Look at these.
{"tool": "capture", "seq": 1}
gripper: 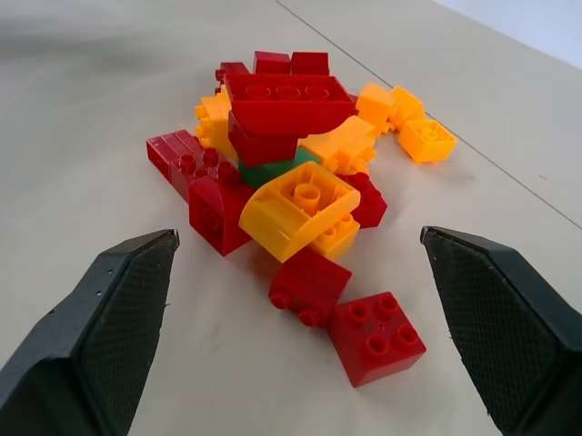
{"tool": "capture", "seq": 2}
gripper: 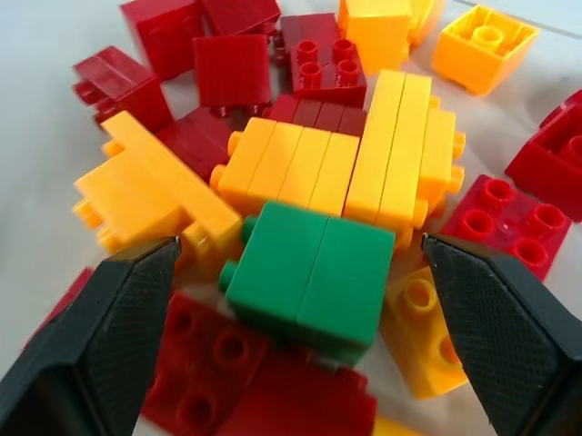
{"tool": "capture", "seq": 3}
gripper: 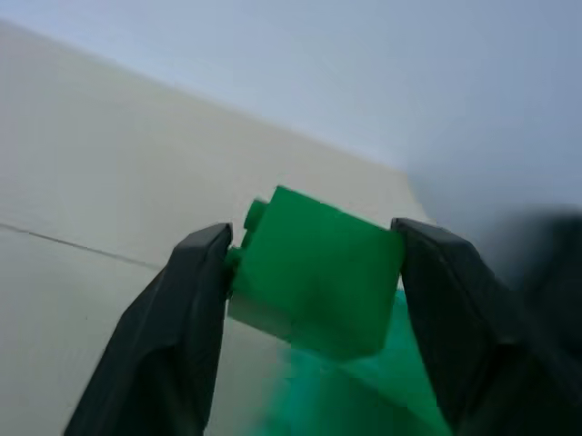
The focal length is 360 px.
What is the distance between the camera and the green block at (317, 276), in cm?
About 8.8 cm
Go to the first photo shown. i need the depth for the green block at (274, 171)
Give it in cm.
About 17.8 cm
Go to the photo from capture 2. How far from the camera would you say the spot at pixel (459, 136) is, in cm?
About 12.2 cm
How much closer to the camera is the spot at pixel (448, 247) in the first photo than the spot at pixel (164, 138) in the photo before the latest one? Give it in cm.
5.1 cm
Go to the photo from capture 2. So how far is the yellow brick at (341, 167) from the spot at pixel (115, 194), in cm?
About 6.9 cm
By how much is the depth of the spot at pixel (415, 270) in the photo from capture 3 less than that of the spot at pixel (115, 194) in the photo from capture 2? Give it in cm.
2.0 cm
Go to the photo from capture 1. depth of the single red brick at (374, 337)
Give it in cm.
About 14.2 cm
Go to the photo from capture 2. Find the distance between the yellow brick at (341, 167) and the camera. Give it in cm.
About 11.1 cm
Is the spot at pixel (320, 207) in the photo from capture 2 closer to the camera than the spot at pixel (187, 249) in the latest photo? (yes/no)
No
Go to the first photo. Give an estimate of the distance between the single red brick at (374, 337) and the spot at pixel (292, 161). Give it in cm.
About 9.2 cm
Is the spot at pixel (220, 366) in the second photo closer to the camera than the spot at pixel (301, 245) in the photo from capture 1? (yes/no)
Yes
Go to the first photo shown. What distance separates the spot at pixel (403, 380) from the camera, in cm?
About 15.5 cm
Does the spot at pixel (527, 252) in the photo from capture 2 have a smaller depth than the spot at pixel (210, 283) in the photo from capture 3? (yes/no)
No
